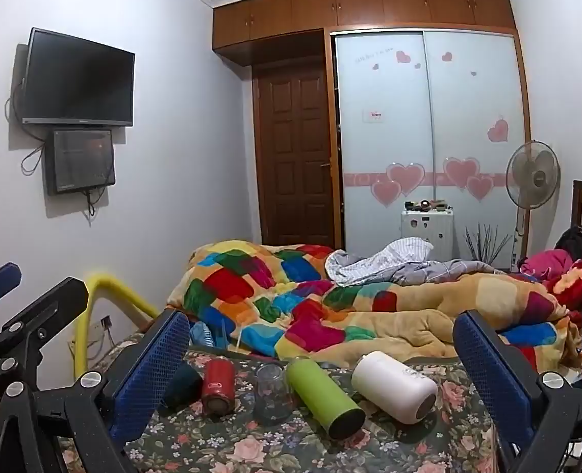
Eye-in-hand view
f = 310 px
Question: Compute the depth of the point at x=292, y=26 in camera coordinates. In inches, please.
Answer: Its depth is about 86.4 in.

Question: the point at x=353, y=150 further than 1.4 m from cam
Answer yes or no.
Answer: Yes.

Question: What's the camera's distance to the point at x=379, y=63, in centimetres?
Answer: The point at x=379, y=63 sits about 210.5 cm away.

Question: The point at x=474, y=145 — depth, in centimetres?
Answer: Maybe 201.8 cm.

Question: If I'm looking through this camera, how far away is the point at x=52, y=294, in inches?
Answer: Depth: 4.6 in.

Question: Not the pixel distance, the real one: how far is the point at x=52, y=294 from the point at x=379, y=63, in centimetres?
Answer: roughly 253.7 cm

